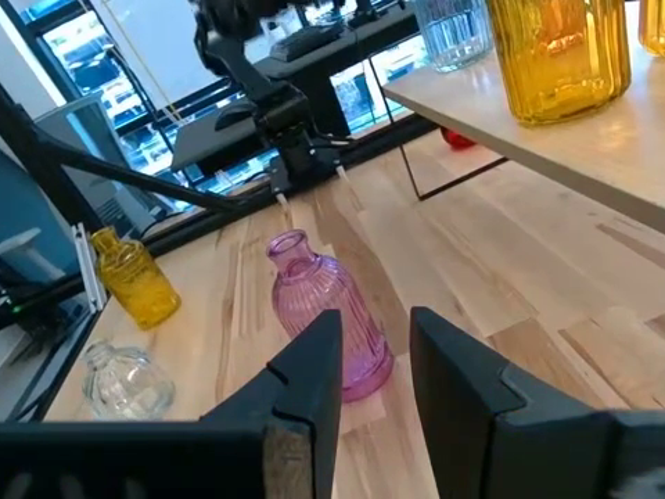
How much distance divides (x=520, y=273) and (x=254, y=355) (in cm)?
25.2

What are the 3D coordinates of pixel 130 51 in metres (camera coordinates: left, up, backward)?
(1.415, 1.386, -3.144)

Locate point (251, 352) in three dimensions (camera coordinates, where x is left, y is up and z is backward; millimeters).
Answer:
(78, -100, -436)

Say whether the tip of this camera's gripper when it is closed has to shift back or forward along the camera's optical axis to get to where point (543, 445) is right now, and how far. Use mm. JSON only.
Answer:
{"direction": "back", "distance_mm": 60}

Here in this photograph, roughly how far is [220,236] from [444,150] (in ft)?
1.238

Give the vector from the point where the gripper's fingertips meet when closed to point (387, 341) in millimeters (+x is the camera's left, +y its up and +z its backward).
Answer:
(-34, -57, -263)

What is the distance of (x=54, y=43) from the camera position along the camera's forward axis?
10.344ft

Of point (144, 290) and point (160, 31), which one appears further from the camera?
point (160, 31)

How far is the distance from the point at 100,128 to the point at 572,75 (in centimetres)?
202.2

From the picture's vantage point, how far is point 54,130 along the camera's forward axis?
1.632m

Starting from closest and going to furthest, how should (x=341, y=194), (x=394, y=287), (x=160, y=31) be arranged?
(x=394, y=287) → (x=341, y=194) → (x=160, y=31)

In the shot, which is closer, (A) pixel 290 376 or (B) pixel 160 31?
(A) pixel 290 376

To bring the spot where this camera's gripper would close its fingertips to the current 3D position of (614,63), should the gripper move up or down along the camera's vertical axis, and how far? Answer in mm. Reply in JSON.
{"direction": "up", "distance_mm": 112}

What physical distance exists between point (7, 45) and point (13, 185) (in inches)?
36.65

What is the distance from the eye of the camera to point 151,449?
3.5 centimetres

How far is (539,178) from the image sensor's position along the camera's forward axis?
0.488m

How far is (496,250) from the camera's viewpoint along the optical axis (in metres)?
0.414

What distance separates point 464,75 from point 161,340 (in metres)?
0.429

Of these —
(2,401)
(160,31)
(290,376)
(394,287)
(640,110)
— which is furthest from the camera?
(160,31)

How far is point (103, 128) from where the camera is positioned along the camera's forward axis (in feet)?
6.213

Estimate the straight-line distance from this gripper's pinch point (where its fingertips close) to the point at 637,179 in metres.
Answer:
0.131

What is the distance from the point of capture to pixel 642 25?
253 millimetres

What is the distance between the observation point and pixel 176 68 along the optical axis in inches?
125.63

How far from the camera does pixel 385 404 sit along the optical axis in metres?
0.320

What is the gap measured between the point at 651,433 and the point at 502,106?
0.968 ft

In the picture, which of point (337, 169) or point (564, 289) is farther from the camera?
point (337, 169)

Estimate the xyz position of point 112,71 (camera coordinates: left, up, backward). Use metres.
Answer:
(1.587, 1.286, -3.236)
